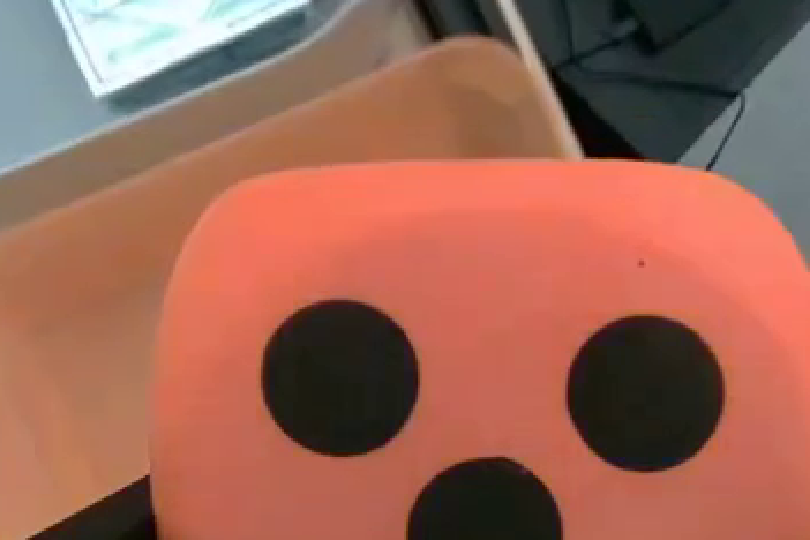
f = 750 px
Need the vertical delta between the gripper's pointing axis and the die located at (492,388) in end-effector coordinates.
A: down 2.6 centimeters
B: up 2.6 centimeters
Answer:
B
